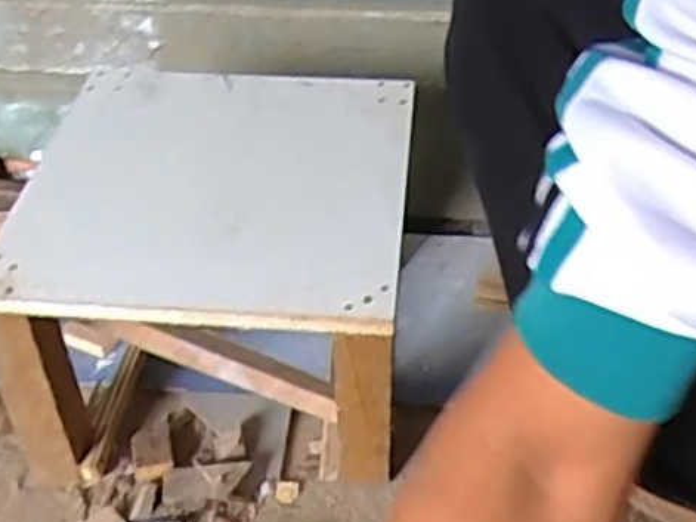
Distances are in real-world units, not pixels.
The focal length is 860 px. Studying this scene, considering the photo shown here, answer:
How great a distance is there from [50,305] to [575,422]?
39.6cm

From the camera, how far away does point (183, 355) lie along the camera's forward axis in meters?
0.671

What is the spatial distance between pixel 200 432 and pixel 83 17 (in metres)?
0.476

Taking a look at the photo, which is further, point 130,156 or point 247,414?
point 247,414

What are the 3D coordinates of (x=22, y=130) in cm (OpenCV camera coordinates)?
(-36.8, -14.8, 98.1)

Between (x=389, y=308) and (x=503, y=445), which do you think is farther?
(x=389, y=308)

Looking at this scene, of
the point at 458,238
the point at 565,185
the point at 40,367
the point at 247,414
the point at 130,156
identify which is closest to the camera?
the point at 565,185

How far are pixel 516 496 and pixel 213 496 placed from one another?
0.421 metres

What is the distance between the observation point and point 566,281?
0.937 feet

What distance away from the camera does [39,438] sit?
0.676m

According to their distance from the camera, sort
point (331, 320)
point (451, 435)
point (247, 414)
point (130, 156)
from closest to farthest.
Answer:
point (451, 435)
point (331, 320)
point (130, 156)
point (247, 414)

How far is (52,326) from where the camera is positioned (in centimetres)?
60.0

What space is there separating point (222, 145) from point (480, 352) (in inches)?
11.95

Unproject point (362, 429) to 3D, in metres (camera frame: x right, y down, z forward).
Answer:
(0.011, 0.127, 0.650)

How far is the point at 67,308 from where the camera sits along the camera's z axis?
579mm

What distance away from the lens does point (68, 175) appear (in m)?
0.678

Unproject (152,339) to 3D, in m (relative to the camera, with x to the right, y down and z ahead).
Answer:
(-0.147, 0.059, 0.655)

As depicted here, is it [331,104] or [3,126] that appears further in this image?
[3,126]

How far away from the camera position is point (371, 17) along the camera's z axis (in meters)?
0.921

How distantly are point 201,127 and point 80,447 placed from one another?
274 millimetres

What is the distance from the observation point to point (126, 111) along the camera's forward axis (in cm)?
71.2

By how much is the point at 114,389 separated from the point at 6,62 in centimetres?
41.3

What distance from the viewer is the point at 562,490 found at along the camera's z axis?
31.3 cm
